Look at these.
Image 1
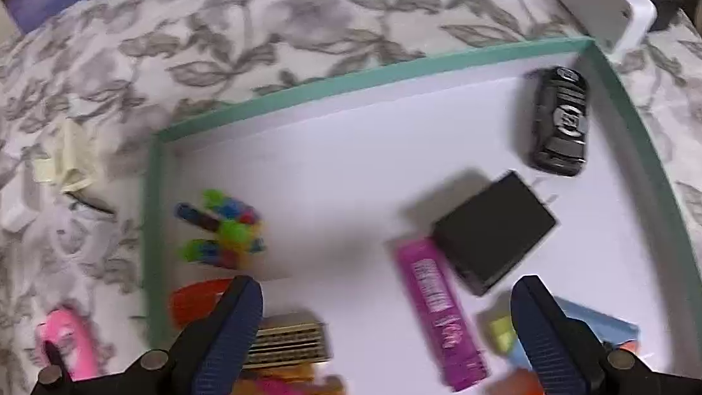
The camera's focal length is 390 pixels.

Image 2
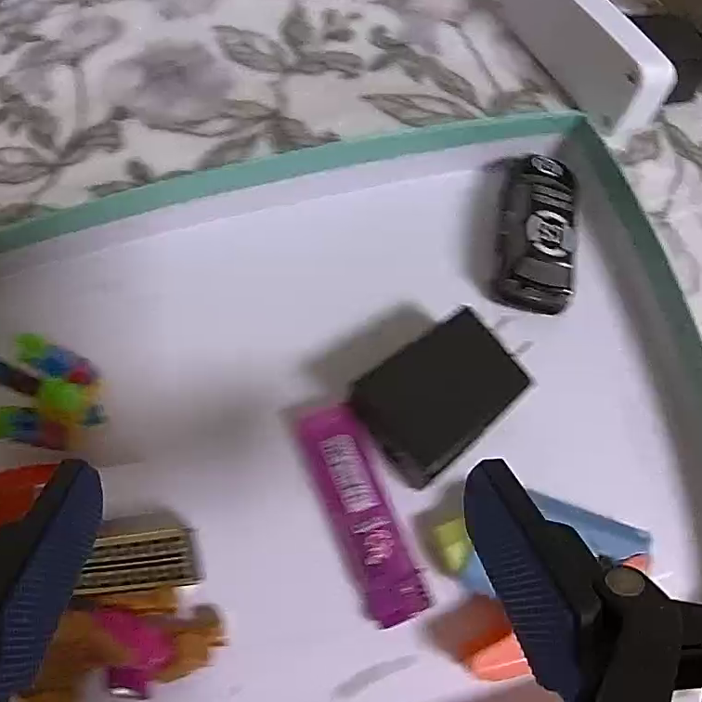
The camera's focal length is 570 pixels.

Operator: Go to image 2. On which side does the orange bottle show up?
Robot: Left.
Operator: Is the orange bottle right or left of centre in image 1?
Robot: Left.
